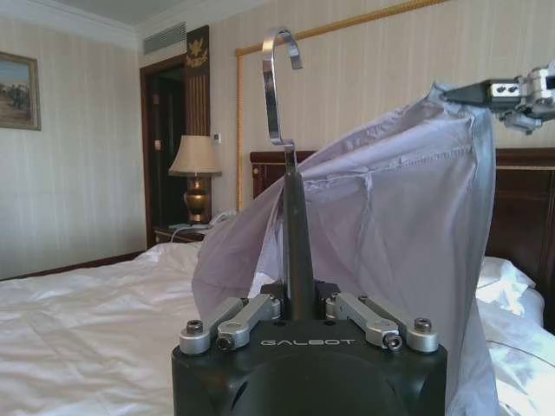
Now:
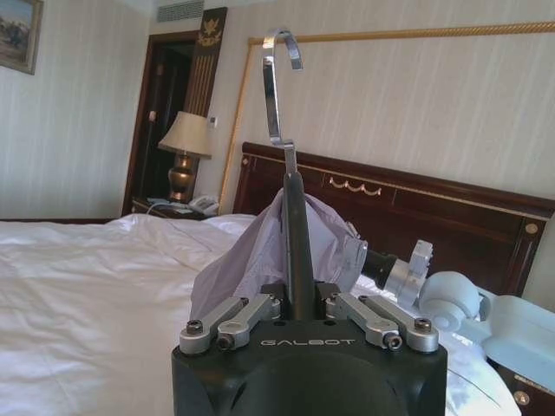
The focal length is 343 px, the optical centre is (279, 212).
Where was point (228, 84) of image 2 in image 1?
[224, 99]
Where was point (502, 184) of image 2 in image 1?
[522, 141]
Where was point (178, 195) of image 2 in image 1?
[197, 217]
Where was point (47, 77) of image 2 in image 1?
[53, 130]
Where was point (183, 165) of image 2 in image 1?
[196, 187]
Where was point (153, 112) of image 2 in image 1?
[157, 141]
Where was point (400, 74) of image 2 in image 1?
[392, 53]
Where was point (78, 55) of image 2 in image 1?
[77, 102]
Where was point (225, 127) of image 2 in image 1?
[229, 142]
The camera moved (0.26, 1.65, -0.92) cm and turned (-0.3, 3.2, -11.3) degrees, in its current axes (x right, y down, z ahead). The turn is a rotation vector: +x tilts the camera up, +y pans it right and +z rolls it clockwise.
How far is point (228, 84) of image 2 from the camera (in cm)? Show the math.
In image 1: (224, 99)
Lens distortion: small
Corrected for the turn = (224, 99) rotated by (0.3, -3.2, 11.3) degrees = (228, 85)
Shift in y = 85 − 84 = 1 px, too small to triangulate
Depth by eye ≈ 286.4 cm
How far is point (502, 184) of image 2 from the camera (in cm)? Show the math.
In image 1: (522, 141)
Lens distortion: small
Corrected for the turn = (522, 141) rotated by (0.3, -3.2, 11.3) degrees = (503, 187)
Shift in y = 187 − 184 = 3 px, too small to triangulate
Depth by eye ≈ 168.1 cm
